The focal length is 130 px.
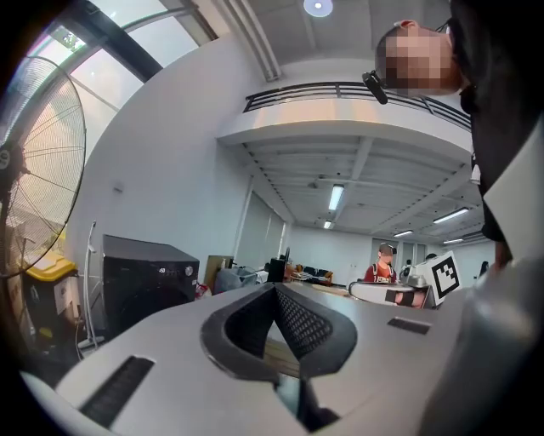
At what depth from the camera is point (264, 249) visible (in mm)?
4315

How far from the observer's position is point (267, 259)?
4.67 metres

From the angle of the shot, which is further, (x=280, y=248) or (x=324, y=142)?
(x=280, y=248)

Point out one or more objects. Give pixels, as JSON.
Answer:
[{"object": "machine", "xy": [145, 281]}]

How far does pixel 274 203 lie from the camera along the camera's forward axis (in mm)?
4185

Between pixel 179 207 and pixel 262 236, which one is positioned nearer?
pixel 179 207

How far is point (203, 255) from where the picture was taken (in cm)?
174.4

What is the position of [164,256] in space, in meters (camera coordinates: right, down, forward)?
(-0.691, 0.227, 0.658)

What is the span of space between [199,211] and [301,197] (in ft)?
9.62

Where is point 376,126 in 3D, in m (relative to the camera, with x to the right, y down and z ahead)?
(1.066, -0.972, 0.920)

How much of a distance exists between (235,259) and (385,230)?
6.27 meters

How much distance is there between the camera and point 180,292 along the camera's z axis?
0.67 m

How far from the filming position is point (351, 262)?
5428 mm

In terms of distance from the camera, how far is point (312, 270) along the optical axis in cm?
583.4

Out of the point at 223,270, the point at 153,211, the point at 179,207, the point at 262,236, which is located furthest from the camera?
the point at 262,236

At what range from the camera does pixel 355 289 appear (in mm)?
178

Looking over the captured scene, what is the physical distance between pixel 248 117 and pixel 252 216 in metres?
2.25

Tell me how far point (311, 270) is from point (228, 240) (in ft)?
16.14
